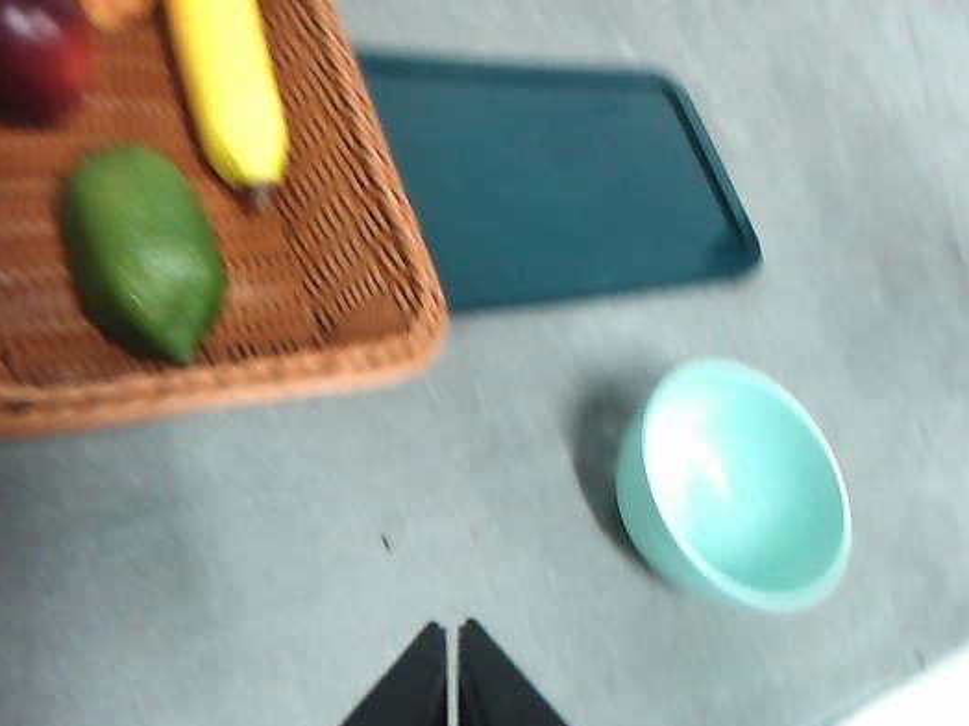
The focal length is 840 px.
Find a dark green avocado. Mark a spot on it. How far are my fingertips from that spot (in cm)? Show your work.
Where the fingertips would meet: pixel (460, 645), depth ≈ 12.3 cm
Dark green avocado: pixel (141, 254), depth ≈ 30.1 cm
Forward = object depth - fingertip depth = 30.1 - 12.3 = 17.8 cm
Right of the fingertips ≈ -11.3 cm
Down from the fingertips ≈ -9.8 cm
Distance = √(forward² + right² + down²) = √(17.8² + (-11.3)² + (-9.8)²) = 23.3 cm
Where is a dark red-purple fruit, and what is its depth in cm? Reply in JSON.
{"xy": [6, 47], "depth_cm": 31.3}
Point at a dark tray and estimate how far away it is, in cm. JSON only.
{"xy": [551, 176], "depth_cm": 49.8}
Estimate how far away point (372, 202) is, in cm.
36.4
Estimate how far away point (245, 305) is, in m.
0.372
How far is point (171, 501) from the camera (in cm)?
33.4
